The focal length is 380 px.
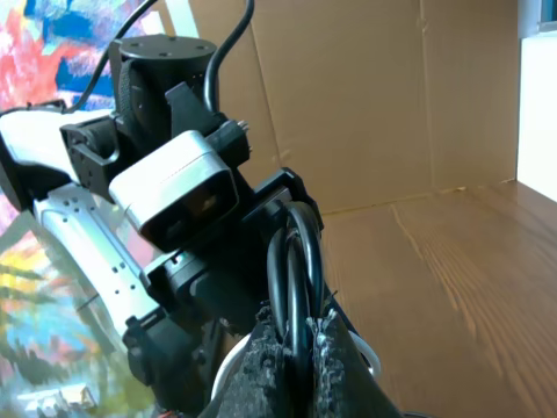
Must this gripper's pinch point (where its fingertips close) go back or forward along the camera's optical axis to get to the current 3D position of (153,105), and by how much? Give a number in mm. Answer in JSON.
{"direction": "forward", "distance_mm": 131}

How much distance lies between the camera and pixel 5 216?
3.489 feet

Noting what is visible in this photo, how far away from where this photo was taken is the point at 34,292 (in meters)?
1.160

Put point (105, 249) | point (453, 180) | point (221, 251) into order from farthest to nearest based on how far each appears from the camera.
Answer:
point (453, 180), point (105, 249), point (221, 251)

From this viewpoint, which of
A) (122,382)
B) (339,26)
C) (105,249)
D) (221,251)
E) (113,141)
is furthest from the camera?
(122,382)

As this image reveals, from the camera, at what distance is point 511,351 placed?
49.7cm

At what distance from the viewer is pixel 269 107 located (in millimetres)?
921

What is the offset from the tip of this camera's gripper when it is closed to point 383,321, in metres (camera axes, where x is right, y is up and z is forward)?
(0.168, -0.147, 0.510)

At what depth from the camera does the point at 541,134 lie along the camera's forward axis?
84.8 cm

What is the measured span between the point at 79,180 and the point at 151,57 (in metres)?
0.152

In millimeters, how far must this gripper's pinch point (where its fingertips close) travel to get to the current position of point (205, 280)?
94

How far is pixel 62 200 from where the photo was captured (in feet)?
1.523

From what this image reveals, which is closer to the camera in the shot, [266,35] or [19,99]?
[266,35]

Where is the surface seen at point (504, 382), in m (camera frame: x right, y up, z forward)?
(0.282, -0.217, 0.458)

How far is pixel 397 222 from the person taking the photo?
89.9 cm

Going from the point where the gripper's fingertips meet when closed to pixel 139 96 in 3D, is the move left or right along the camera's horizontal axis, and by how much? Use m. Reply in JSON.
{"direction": "left", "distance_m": 0.086}

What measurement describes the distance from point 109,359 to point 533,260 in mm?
1248

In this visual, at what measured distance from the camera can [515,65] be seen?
0.866 metres

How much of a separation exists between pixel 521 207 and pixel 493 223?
10.3 cm

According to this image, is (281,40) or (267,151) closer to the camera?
(281,40)

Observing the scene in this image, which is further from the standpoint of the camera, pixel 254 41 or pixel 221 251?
pixel 254 41

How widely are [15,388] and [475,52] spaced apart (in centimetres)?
173.7

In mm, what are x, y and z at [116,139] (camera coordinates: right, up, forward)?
(-118, 50, 277)

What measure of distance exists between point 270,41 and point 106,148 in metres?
0.685

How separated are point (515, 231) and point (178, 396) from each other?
2.306ft

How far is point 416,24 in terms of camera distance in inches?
33.05

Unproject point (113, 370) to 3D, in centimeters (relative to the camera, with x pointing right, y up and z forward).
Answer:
(-55.3, -54.3, 127.7)
